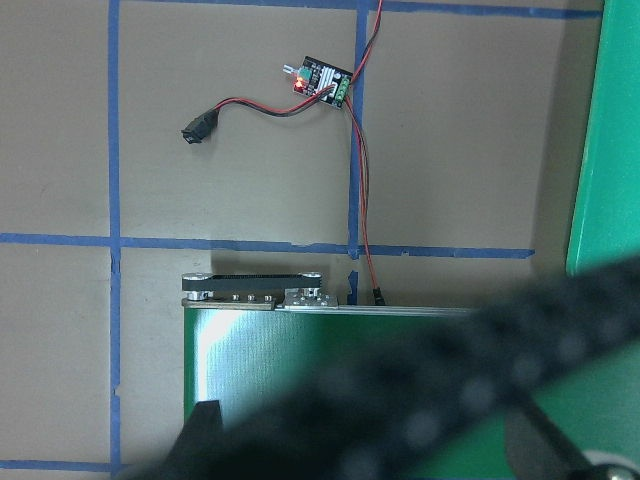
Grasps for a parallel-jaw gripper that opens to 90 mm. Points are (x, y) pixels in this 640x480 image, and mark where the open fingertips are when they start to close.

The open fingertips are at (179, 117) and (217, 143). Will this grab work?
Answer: Yes

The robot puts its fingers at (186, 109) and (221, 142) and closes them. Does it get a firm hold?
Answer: Yes

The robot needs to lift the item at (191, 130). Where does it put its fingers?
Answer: [[187, 113], [217, 141]]

